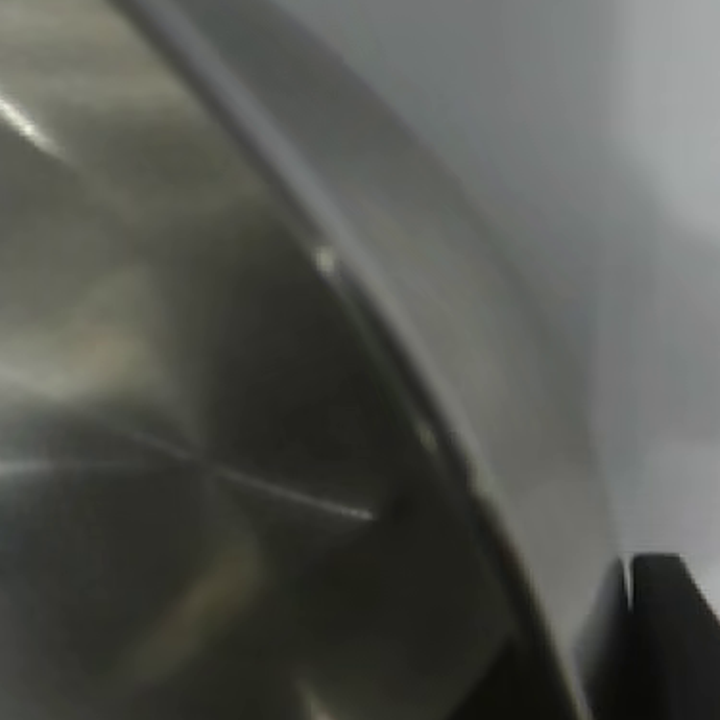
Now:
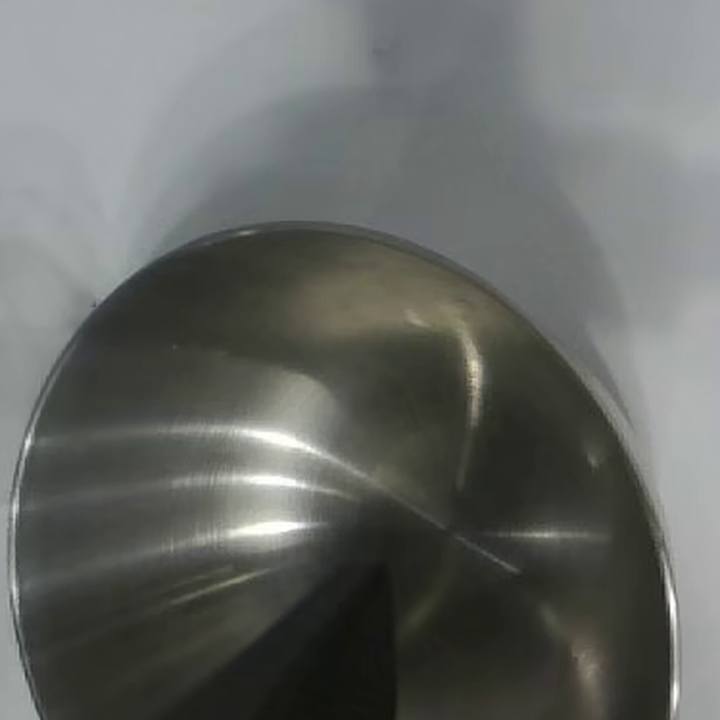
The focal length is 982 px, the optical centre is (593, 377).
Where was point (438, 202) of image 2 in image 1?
out of view
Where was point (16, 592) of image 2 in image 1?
out of view
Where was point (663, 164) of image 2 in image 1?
out of view
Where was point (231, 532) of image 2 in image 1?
out of view
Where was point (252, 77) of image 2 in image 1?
out of view
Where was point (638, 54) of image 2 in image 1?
out of view
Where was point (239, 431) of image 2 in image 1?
out of view
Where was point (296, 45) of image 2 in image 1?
out of view
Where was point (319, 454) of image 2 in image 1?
out of view
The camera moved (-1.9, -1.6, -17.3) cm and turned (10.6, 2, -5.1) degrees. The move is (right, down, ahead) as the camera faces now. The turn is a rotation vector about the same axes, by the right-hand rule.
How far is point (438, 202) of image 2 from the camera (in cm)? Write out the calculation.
In image 1: out of view, so can't triangulate
Depth by eye ≈ 31.7 cm
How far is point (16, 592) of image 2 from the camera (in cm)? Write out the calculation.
In image 1: out of view, so can't triangulate
Depth by eye ≈ 25.0 cm
